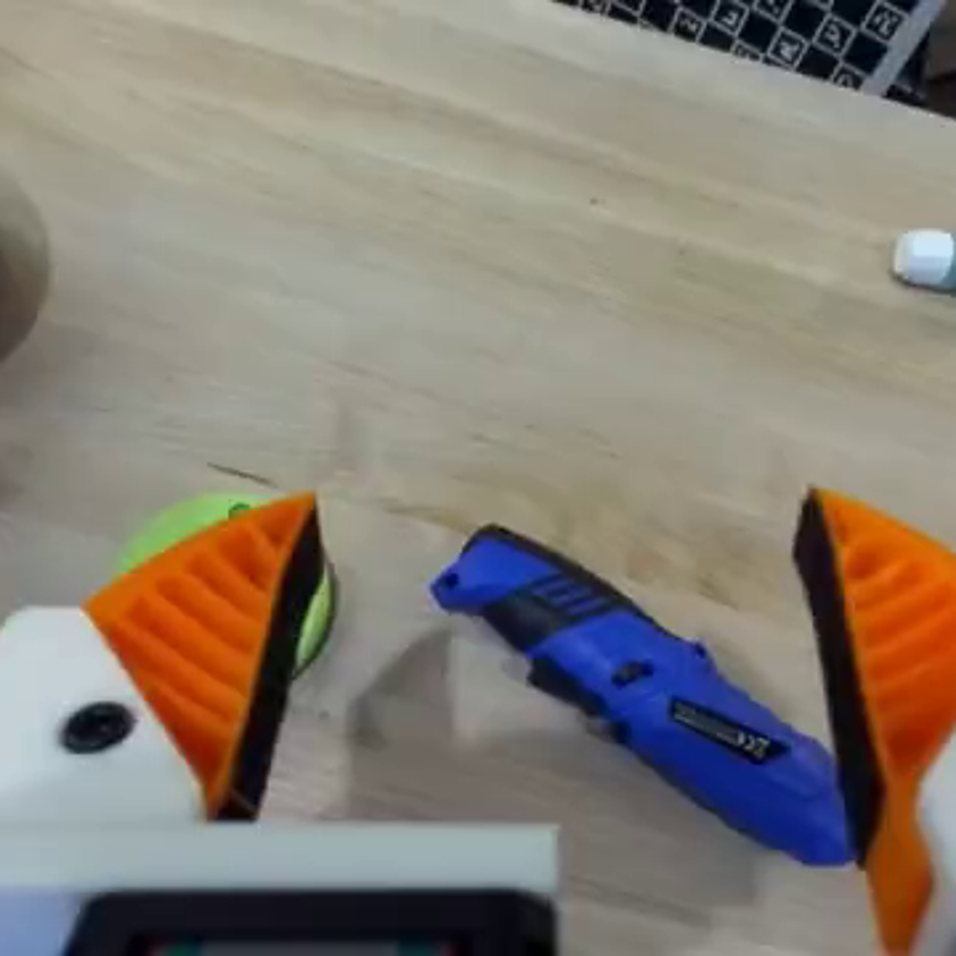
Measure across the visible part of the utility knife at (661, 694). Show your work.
True size ≈ 5.1 cm
Edge pixels: (622, 747), (700, 642)
Size in pixels = √((700 - 622)² + (747 - 642)²) = 131 px
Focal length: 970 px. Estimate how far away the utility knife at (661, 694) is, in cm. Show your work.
Depth = focal length × true size / size in pixels = 970 × 5.1 / 131 = 37.8 cm
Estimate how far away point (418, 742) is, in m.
0.417
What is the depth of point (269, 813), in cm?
40.1
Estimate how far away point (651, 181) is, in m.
0.522
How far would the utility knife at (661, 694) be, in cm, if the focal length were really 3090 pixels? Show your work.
Depth = focal length × true size / size in pixels = 3090 × 5.1 / 131 = 120.3 cm
